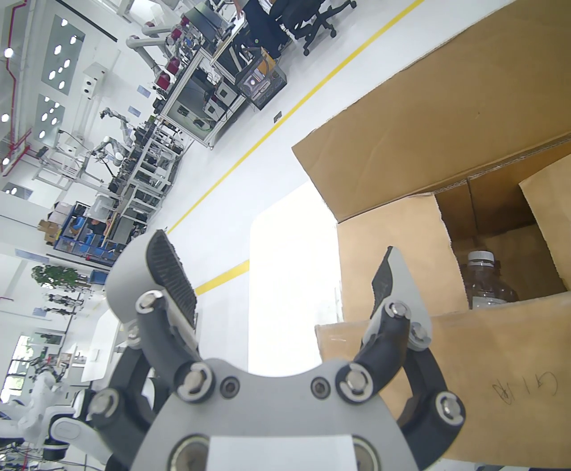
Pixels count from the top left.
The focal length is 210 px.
how far is it the point at x=68, y=118 to the point at x=424, y=401
A) 3.43 meters B) 7.02 meters
-> B
camera to the point at x=68, y=118 distance pls
A) 6.39 meters B) 4.40 meters
-> B
Find which of the point at x=134, y=174 and the point at x=185, y=243 lies farther from the camera.
A) the point at x=134, y=174 B) the point at x=185, y=243
-> A
At what distance from the camera does the point at x=161, y=130 appear?
A) 8.14 meters B) 2.25 meters C) 4.28 meters D) 15.47 meters
-> C
I'm trying to tell which is farther from the camera, the point at x=115, y=53 or the point at x=424, y=401.
A) the point at x=115, y=53 B) the point at x=424, y=401
-> A
